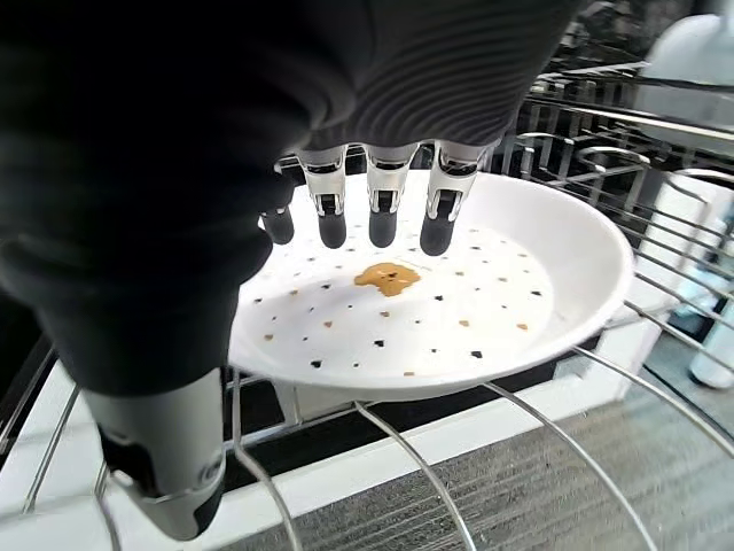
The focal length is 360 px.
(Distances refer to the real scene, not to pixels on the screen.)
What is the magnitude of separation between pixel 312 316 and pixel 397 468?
1.343ft

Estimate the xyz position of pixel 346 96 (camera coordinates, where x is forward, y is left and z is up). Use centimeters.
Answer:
(6.1, 0.1, 3.4)

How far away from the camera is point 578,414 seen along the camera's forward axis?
58.3cm

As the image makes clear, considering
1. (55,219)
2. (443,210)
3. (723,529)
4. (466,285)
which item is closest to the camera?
(55,219)

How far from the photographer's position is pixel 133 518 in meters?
0.359

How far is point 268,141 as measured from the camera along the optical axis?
55 mm

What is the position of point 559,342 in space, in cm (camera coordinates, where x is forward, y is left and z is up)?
(11.3, -6.5, -1.5)

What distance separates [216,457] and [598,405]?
68.4 centimetres

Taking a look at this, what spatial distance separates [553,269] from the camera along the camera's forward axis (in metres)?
0.188

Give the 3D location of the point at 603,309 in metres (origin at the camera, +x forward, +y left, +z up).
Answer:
(0.127, -0.089, -0.005)

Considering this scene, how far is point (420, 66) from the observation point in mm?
60

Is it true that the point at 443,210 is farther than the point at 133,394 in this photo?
Yes

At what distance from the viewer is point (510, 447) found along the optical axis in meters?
0.541

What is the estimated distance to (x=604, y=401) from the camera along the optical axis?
59.9 cm

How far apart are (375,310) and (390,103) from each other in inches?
4.58

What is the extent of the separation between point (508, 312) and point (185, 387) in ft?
0.470

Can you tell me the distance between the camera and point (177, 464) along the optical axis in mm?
80

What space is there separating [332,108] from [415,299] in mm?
131

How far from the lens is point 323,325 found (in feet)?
0.550

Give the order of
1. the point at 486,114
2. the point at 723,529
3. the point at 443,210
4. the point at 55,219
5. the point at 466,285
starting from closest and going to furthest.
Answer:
the point at 55,219 → the point at 486,114 → the point at 443,210 → the point at 466,285 → the point at 723,529

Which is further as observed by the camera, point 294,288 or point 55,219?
point 294,288

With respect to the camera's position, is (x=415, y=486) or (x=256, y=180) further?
(x=415, y=486)

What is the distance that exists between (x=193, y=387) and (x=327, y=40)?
0.065 meters
